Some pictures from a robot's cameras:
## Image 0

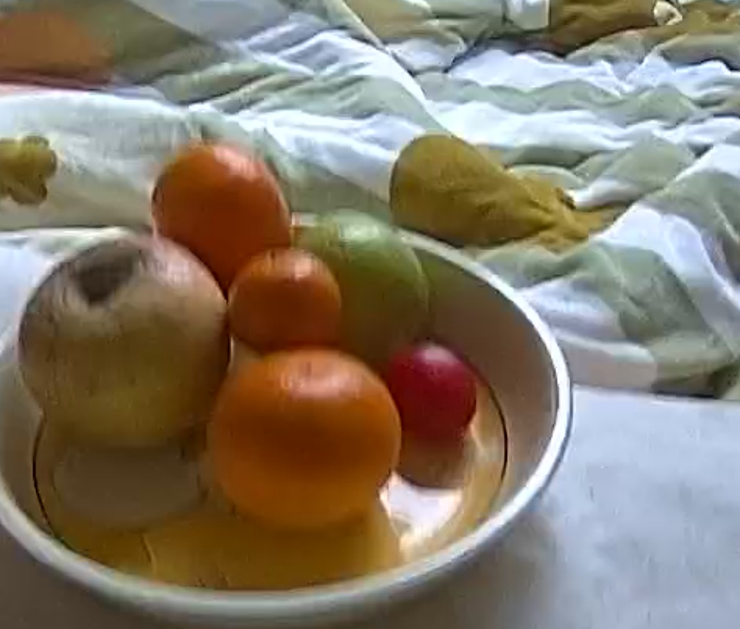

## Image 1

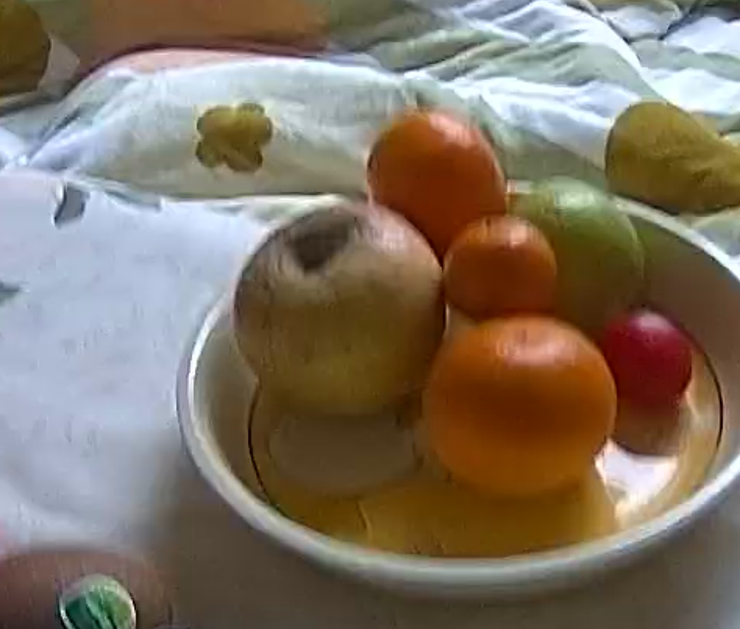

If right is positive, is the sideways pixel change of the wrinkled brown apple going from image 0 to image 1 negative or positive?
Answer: positive
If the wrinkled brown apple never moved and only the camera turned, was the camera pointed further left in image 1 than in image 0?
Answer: yes
